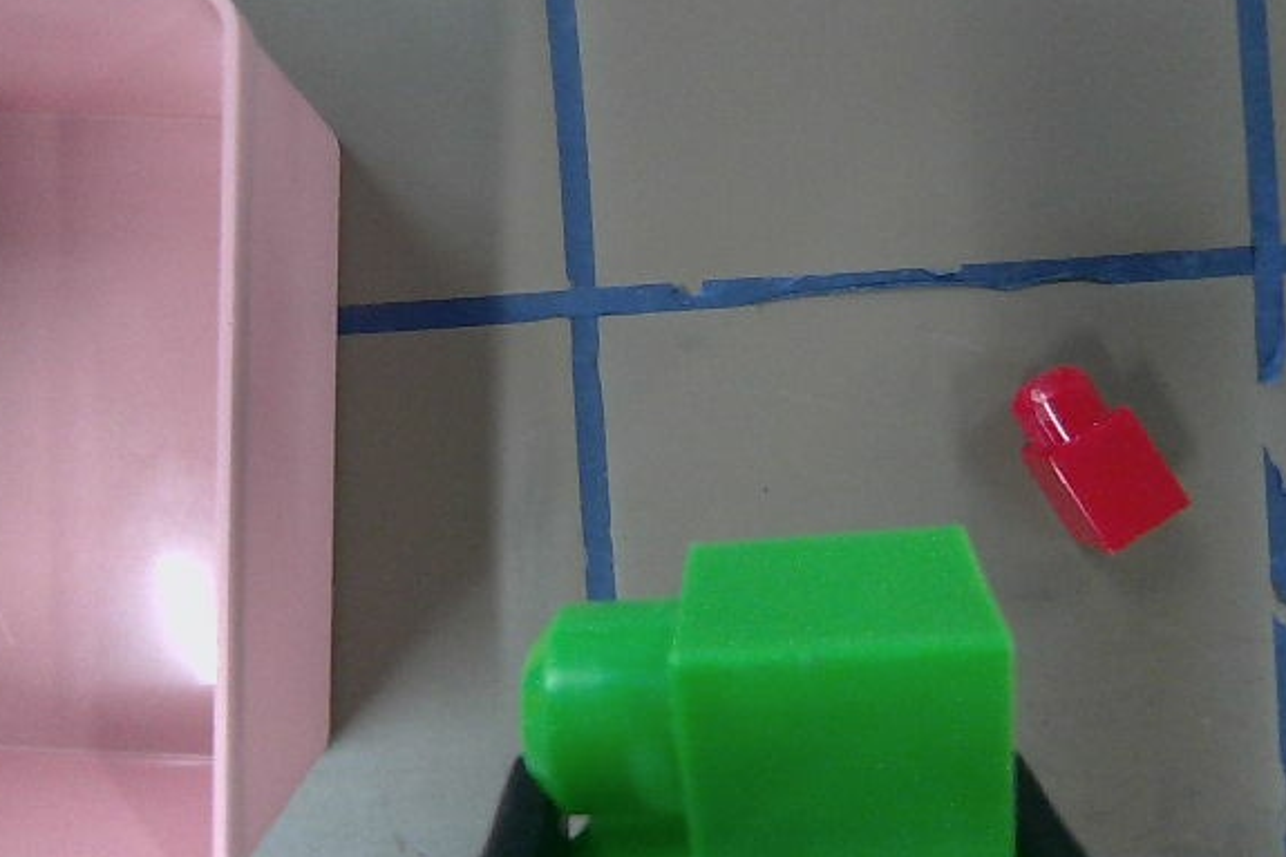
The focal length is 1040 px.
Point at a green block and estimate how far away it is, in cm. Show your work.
Position in the image: (779, 741)
Opposite edges: (527, 753), (1012, 746)
Apparent size = √((1012 − 527)² + (753 − 746)²) = 485 px
Actual size ≈ 6.3 cm
Distance = focal length × actual size ÷ apparent size = 1040 × 6.3 ÷ 485 = 13.5 cm
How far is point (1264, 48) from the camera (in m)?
0.355
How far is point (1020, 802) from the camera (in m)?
0.135
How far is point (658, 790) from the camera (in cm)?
13.8
